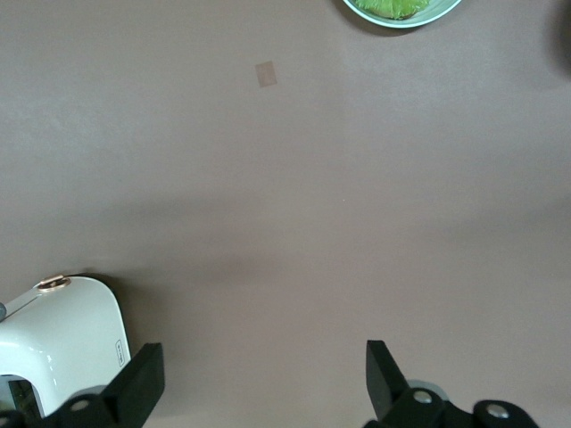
Guess how far the surface at <360, 234> is from the lens. Give it in cm.
50.9 centimetres
how far apart the surface at <21, 195> and the surface at <476, 185>
Give it in cm.
65.7 centimetres
depth of the surface at <33, 119>
Give it in cm.
47.2 centimetres
Camera distance of the surface at <326, 332>? Give it in cm.
54.7 centimetres
